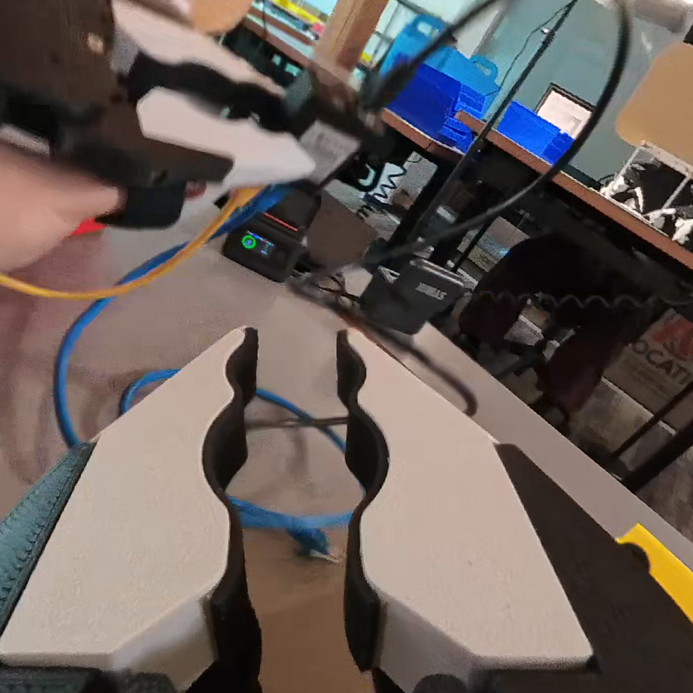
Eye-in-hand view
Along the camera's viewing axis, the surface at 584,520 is eight centimetres out.
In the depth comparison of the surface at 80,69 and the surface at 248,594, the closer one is the surface at 80,69.
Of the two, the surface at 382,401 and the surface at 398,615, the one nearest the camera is the surface at 398,615.
